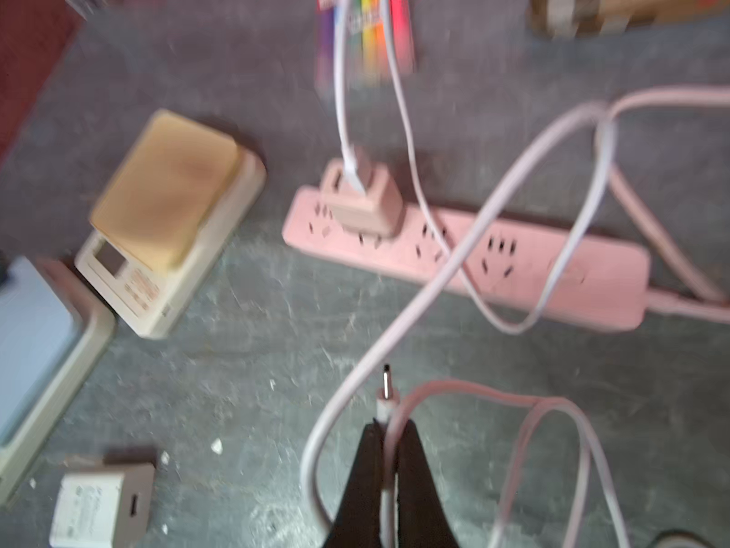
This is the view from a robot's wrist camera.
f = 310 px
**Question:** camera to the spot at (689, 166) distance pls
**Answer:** Maybe 18.4 centimeters.

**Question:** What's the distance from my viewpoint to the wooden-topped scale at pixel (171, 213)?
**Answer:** Around 27.3 centimeters.

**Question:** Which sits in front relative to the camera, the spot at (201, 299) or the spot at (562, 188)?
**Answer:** The spot at (562, 188) is the nearer one.

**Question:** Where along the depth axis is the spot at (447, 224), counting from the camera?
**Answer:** It's about 19.7 centimeters away.

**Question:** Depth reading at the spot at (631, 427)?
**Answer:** I'd estimate 16.2 centimeters.

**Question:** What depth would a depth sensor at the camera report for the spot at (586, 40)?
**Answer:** Estimated at 22.8 centimeters.

